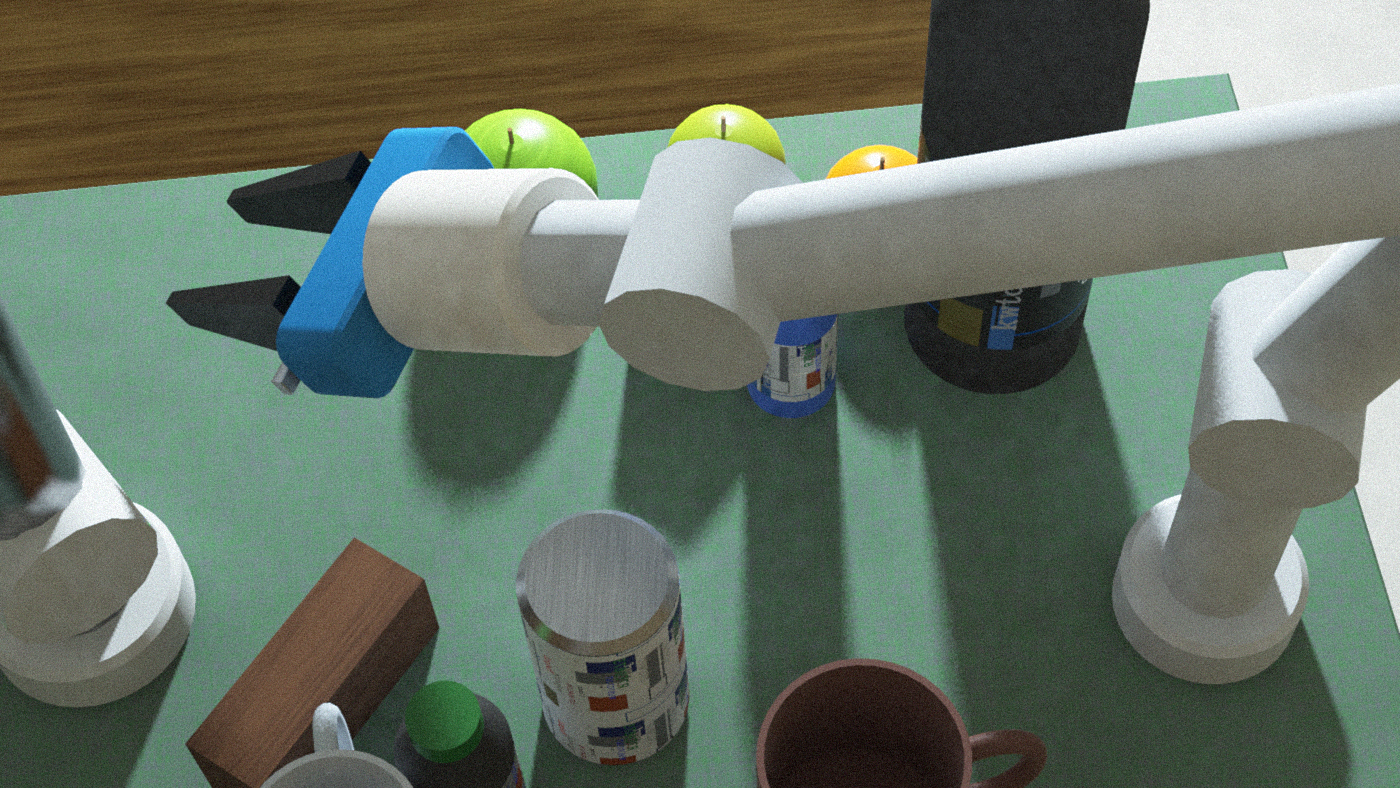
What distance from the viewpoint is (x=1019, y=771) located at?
891mm

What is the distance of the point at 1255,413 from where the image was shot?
2.556 ft

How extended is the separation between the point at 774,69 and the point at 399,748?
77.3 centimetres

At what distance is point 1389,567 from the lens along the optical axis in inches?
73.43

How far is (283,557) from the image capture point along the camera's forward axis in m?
1.002

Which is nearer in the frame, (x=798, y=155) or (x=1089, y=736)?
(x=1089, y=736)

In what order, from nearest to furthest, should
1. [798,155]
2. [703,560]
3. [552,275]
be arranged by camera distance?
[552,275] → [703,560] → [798,155]

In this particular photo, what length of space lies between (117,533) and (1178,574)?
45.2 centimetres

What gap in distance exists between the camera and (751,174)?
0.766 m

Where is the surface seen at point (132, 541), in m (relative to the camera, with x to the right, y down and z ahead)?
(-0.239, 0.062, 0.898)

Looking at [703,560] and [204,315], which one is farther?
[703,560]

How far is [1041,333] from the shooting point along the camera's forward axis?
997mm

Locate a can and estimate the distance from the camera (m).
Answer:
(605, 635), 0.841 m

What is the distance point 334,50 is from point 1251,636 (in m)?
0.798

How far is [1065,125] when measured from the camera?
0.864 meters

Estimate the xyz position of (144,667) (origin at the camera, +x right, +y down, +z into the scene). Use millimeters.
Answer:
(-249, 123, 955)

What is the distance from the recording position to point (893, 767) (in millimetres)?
933

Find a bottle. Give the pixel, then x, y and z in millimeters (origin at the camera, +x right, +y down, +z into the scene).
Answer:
[455, 741], at (-97, 137, 841)

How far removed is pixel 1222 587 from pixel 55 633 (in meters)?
0.497
